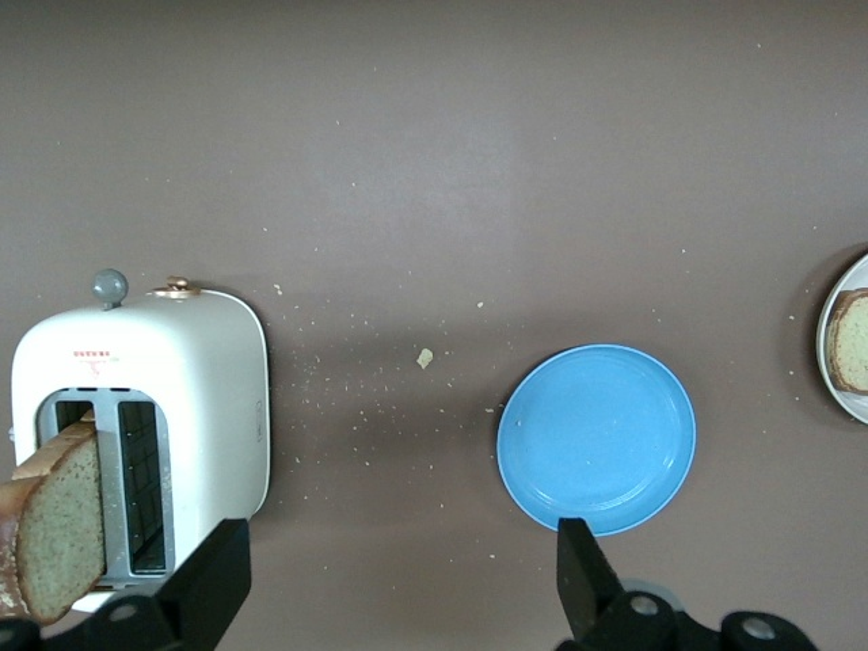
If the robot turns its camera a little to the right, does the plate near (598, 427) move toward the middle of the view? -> yes
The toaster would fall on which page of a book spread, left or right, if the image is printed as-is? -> left
